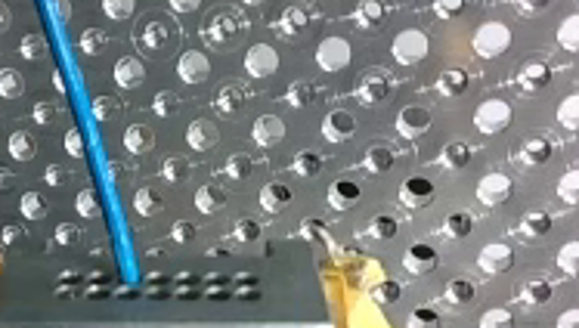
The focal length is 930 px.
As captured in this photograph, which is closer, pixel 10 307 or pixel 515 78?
pixel 10 307

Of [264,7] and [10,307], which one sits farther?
[264,7]

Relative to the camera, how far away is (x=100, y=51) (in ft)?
0.919

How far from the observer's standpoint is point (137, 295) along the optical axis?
11.3cm

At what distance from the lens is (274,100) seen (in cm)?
27.3

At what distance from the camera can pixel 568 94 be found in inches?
10.16

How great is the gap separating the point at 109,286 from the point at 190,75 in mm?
167

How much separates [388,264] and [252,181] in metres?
0.047

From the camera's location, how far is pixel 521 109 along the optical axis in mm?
261

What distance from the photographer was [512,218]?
0.888 ft

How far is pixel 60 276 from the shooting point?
0.379ft

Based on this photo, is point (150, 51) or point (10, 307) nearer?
point (10, 307)

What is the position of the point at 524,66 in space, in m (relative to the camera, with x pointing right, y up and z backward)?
(0.060, 0.025, -0.257)

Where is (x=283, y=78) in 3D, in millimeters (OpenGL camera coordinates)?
(-2, 24, -270)

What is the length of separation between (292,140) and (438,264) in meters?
0.056

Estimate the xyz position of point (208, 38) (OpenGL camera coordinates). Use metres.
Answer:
(-0.023, 0.036, -0.271)

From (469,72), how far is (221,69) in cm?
6.8

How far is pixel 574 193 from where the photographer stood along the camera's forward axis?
0.879 ft

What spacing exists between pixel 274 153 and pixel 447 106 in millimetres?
50

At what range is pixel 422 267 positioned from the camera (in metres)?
0.280
